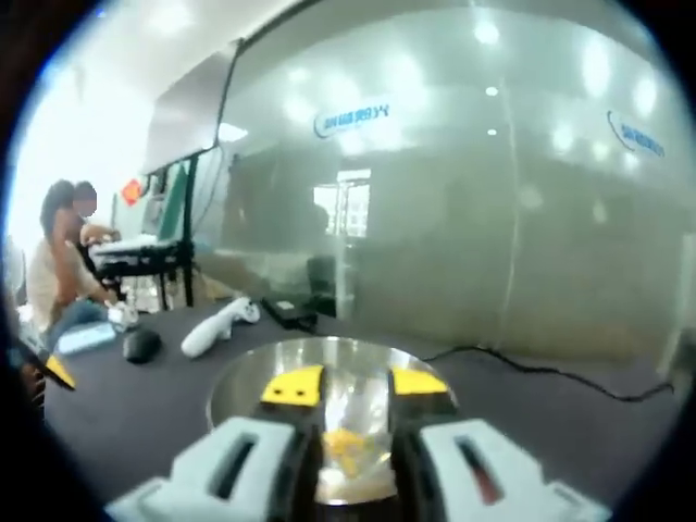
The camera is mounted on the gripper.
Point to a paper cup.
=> Not in frame
